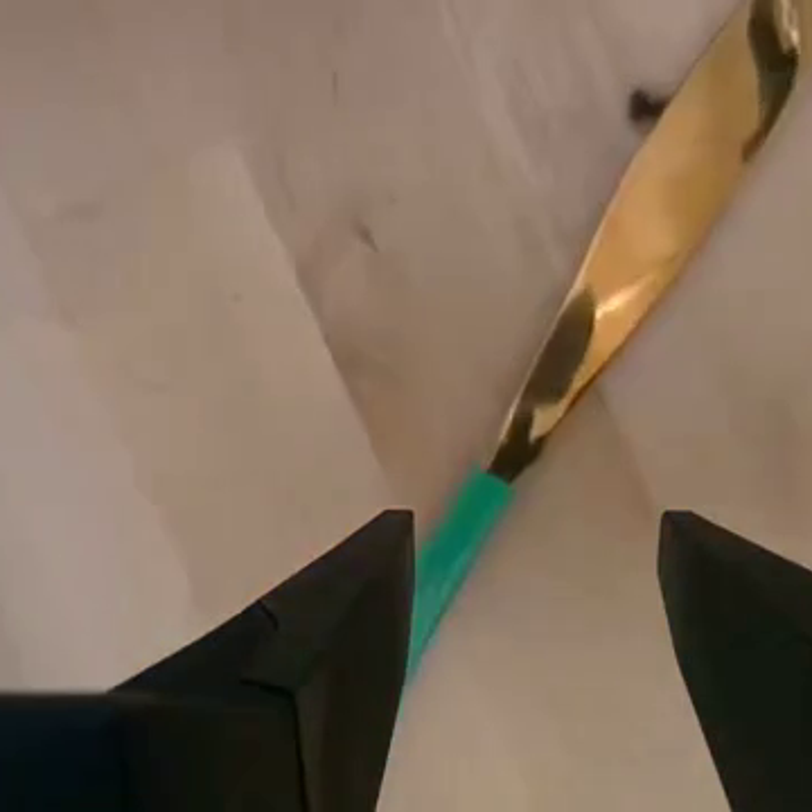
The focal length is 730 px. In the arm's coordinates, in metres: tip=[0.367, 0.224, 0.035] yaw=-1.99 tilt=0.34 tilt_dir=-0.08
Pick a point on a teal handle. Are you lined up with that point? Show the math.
Teal handle: pixel (459, 531)
Where the gripper would land: (555, 502)
Gap right in the image ≈ -0.019 m
Gap up in the image ≈ -0.005 m
Image right, in the arm's axes = (cos(yaw), sin(yaw)) = (cos(-1.99), sin(-1.99)) = (-0.407, -0.913)
Image up, in the arm's axes = (-sin(yaw), cos(yaw)) = (0.913, -0.407)
Move = gap right × image right + gap up × image up = -0.019 × (-0.407, -0.913) + (-0.005) × (0.913, -0.407) = (0.003, 0.019) m
Target = tip + move = (0.367, 0.224) + (0.003, 0.019) = (0.370, 0.243) m
Length of the move = √(0.003² + 0.019²) = 0.019 m
Lined up (within 0.02 m)? 0.019 < 0.02, so yes
